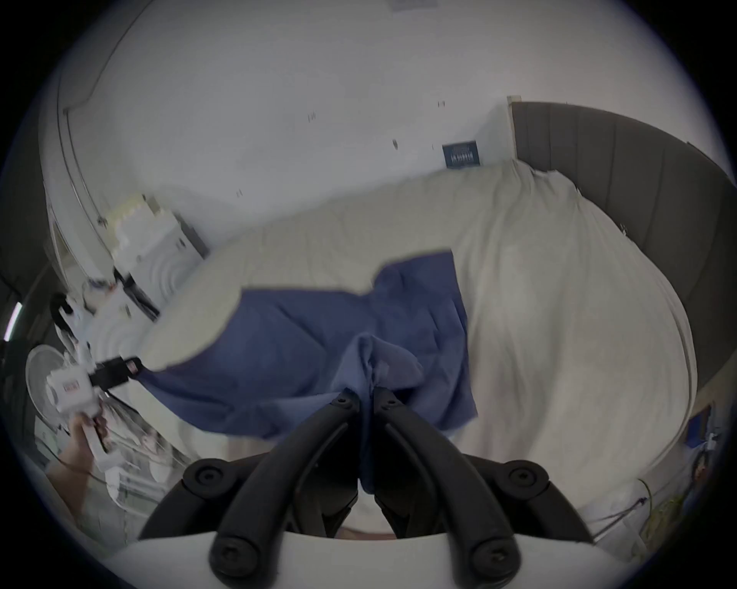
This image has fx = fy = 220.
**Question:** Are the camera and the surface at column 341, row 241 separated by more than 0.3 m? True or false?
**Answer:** True

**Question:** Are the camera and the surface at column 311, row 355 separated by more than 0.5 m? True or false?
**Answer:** False

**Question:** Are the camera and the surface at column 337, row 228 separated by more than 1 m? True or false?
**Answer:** False

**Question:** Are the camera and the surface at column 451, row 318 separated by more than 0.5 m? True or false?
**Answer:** False

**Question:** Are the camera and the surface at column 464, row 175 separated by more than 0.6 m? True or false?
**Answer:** True

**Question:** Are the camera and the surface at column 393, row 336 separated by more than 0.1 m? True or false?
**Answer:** True

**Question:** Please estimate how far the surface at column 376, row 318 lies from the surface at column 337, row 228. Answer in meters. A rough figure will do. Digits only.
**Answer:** 0.46

